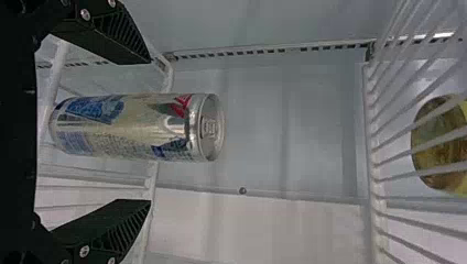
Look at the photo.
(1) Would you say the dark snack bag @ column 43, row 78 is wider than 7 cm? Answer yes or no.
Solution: Dark snack bag not found.
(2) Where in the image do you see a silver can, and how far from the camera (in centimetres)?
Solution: column 132, row 128, 16.9 cm
